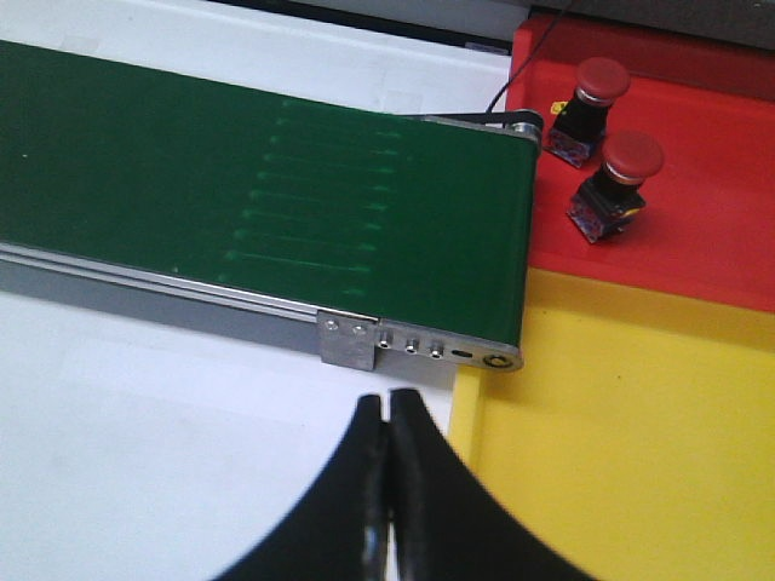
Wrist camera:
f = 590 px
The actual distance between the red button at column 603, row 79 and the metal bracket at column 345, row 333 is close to 9.9 in.
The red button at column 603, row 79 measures 1.4 in across.
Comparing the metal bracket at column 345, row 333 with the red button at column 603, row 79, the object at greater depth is the red button.
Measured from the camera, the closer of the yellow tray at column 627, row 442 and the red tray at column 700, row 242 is the yellow tray.
